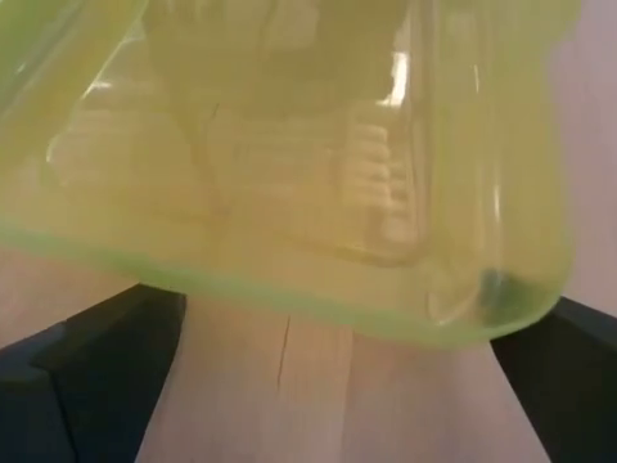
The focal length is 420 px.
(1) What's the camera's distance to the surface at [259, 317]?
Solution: Estimated at 114 millimetres.
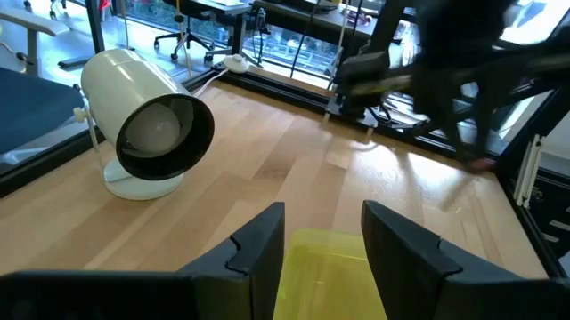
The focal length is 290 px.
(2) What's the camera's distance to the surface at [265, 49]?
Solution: Estimated at 2651 millimetres.
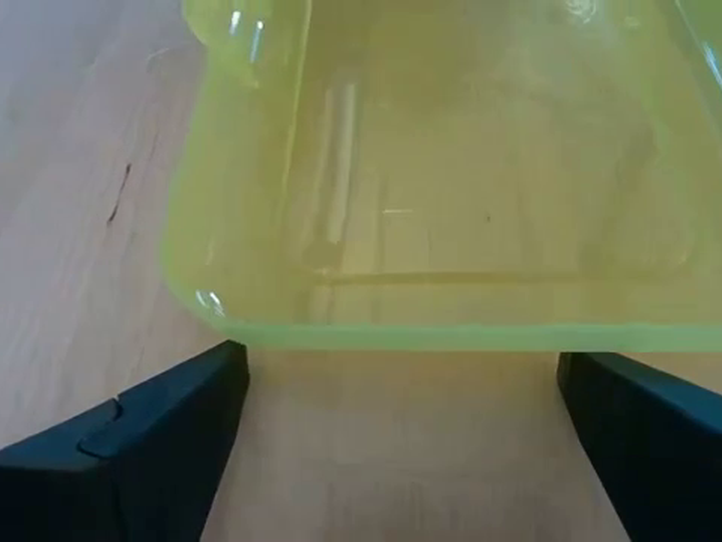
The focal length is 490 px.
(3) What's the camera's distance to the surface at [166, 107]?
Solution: Estimated at 151 millimetres.
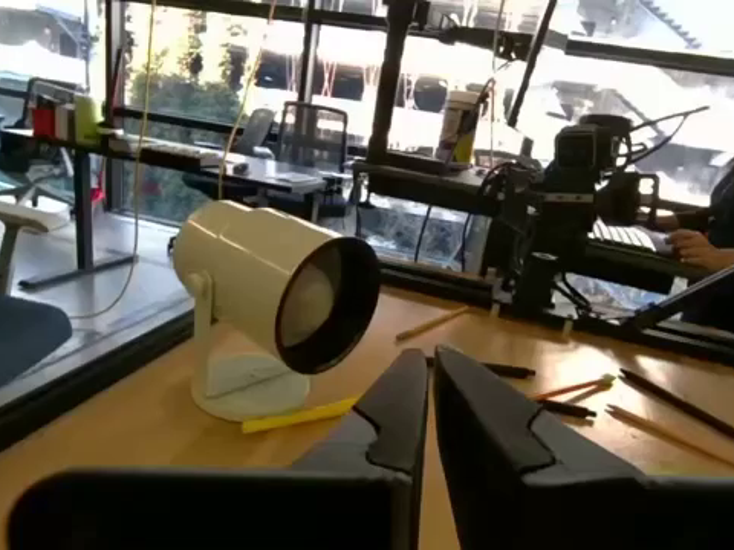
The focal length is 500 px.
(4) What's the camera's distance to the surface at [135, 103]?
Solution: Estimated at 3499 millimetres.
